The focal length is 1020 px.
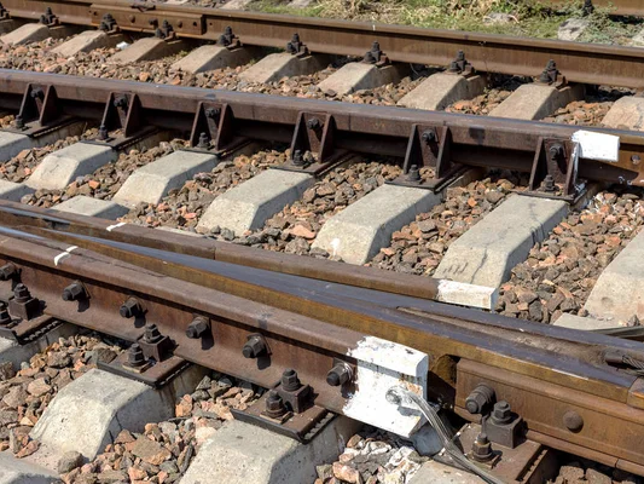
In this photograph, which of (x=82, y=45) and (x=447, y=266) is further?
(x=82, y=45)

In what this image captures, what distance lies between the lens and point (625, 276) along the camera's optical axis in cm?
467

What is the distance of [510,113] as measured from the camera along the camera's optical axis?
7.37m

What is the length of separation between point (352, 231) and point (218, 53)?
4.55 metres

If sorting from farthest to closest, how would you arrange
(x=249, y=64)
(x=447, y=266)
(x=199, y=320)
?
(x=249, y=64) → (x=447, y=266) → (x=199, y=320)

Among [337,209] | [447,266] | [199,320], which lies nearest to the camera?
[199,320]

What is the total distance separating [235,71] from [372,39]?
1.33 meters

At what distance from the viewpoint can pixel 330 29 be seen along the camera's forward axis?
9.29 m

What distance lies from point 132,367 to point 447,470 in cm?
154

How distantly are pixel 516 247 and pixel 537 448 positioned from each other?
5.59ft

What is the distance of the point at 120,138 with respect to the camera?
7634 millimetres

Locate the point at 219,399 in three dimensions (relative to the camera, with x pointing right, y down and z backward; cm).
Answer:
(-44, 67, -432)

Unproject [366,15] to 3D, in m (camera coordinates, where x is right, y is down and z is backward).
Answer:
(0.48, -2.42, -10.87)

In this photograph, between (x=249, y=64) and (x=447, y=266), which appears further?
(x=249, y=64)

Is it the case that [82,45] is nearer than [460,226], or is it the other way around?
[460,226]

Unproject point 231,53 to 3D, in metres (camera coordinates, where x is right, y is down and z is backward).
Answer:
(-0.87, -1.80, -9.73)

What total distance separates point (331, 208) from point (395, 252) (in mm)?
822

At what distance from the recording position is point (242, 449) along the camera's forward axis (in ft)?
12.3

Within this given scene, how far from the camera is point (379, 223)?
220 inches

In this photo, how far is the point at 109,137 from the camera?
7688mm

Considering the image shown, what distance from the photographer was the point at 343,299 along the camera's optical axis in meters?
4.30

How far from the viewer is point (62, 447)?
13.5 ft

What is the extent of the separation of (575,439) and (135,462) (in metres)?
1.68
